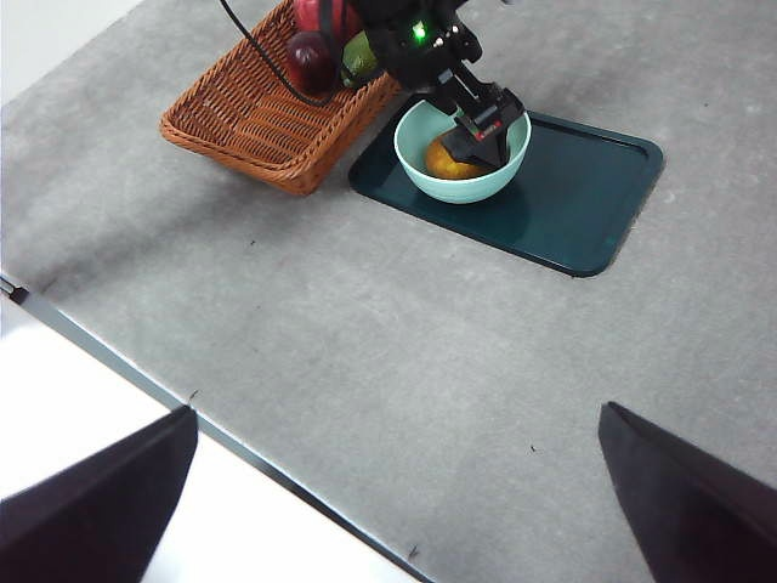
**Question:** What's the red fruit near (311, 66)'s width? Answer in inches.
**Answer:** 2.0 in

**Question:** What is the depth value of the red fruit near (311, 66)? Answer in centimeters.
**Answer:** 58.8 cm

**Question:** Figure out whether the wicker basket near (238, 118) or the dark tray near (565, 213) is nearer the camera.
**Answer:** the dark tray

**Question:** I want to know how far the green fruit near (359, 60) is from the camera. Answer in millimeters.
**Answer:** 575 mm

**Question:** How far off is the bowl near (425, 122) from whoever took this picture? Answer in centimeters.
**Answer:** 51.8 cm

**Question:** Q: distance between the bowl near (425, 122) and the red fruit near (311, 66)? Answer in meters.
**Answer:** 0.160 m

